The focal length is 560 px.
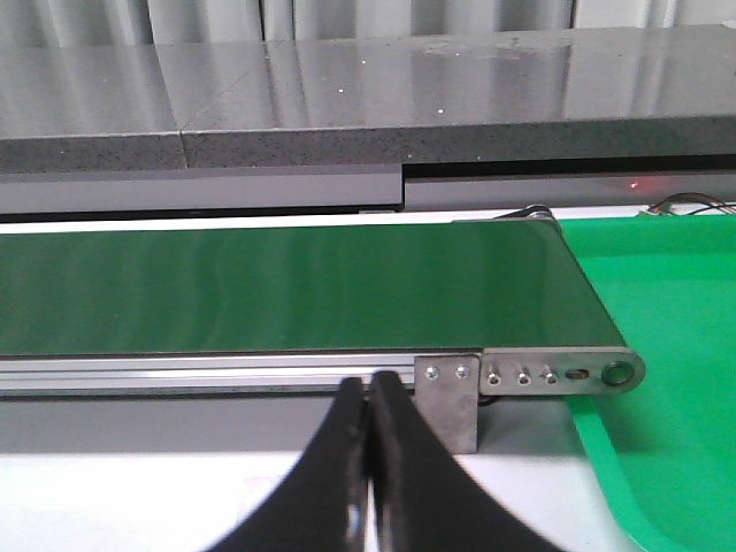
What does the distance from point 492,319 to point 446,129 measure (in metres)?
0.287

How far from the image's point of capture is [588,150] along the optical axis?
55.3cm

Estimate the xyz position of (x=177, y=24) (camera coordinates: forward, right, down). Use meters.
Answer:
(1.117, -0.365, -0.465)

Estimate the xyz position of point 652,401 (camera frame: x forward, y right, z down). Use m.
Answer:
(0.343, 0.173, 0.084)

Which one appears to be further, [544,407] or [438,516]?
[544,407]

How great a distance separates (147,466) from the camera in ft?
1.059

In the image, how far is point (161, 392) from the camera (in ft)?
1.031

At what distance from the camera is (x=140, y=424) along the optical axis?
35.1cm

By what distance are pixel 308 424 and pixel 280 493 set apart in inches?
11.09

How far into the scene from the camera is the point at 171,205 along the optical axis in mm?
612

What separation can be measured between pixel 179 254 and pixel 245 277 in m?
0.062

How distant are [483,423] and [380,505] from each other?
0.868 feet

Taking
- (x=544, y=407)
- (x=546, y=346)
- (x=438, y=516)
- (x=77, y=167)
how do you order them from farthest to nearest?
1. (x=77, y=167)
2. (x=544, y=407)
3. (x=546, y=346)
4. (x=438, y=516)

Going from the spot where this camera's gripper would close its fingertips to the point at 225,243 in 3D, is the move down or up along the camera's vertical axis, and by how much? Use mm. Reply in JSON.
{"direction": "up", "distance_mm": 46}

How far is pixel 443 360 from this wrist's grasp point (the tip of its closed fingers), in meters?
0.178

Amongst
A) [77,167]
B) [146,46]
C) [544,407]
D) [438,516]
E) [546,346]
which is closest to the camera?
[438,516]

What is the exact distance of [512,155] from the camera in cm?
55.9

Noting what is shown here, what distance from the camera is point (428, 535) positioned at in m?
0.063

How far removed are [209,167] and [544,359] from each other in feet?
1.342

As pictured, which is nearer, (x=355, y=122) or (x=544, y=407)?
(x=544, y=407)

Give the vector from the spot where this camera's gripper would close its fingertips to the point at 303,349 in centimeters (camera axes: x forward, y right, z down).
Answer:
(18.0, -3.5, 1.3)

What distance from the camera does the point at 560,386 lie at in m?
0.290

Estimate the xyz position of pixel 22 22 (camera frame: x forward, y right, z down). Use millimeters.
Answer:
(1133, -680, -477)

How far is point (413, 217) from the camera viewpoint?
0.597 m

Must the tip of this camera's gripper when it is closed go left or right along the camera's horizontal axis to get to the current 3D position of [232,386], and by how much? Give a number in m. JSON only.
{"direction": "left", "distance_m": 0.074}

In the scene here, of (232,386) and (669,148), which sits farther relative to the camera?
(669,148)

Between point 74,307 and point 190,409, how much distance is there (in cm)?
9.4
